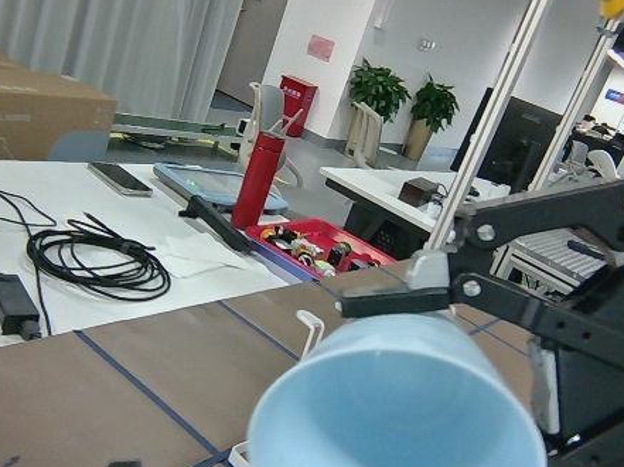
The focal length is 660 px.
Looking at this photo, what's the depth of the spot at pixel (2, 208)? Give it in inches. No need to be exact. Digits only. 45
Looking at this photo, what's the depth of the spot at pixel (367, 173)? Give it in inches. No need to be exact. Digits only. 98
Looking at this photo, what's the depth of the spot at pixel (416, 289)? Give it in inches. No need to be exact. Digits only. 9
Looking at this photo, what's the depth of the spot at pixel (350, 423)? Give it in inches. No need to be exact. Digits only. 8
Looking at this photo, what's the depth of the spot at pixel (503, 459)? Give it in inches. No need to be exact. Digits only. 7
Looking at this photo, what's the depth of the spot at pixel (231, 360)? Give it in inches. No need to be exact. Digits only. 32
